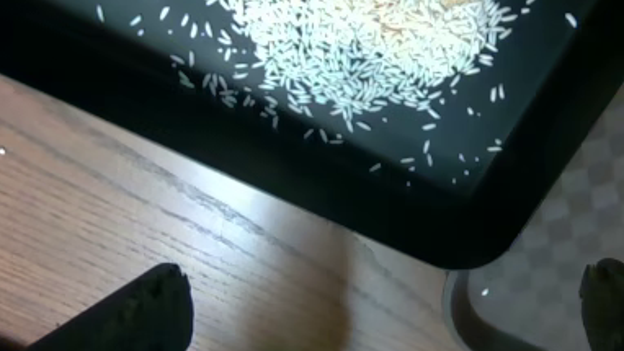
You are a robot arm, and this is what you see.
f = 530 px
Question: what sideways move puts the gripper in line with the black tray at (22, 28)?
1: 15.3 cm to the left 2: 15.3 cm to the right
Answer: 1

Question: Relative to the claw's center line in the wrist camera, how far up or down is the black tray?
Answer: 0.2 cm up.

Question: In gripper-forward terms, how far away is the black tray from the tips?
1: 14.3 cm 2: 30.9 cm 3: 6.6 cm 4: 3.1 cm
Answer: 1

